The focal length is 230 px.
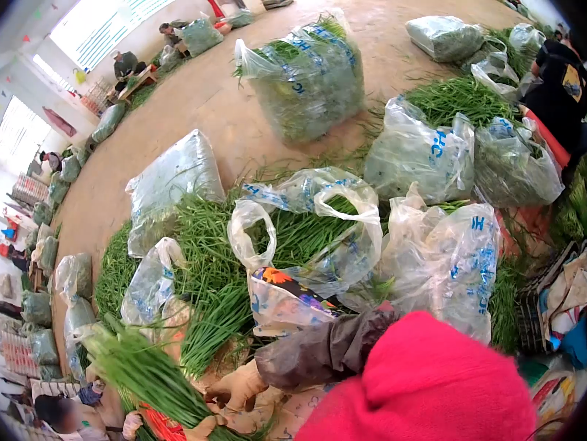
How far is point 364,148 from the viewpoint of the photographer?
1.143 metres

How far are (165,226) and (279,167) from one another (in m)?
0.686

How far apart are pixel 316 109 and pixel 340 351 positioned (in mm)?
1019

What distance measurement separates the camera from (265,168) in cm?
124.9

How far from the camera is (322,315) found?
45.5cm

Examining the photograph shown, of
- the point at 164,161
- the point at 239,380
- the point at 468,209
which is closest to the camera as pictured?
the point at 239,380

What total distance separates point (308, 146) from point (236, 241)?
744mm

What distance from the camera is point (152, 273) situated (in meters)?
0.976

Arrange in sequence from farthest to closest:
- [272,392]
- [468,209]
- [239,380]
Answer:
[468,209]
[272,392]
[239,380]

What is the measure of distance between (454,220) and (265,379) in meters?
0.716

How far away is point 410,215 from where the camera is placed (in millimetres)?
572

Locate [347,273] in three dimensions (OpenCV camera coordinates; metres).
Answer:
(0.181, 0.175, 0.720)

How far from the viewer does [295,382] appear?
0.308m

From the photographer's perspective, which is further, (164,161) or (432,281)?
(164,161)

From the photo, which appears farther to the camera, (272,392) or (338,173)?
(338,173)

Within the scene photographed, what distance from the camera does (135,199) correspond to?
3.479ft

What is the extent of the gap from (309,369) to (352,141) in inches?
44.87

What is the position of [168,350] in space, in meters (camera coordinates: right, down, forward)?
(-0.487, 0.512, 0.677)

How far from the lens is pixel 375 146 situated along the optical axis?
3.025 feet

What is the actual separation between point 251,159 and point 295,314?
3.471 feet

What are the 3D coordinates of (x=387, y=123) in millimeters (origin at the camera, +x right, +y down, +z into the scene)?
(388, -398, 804)

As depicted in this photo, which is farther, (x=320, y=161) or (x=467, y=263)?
(x=320, y=161)

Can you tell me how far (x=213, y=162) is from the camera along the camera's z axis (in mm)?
1144
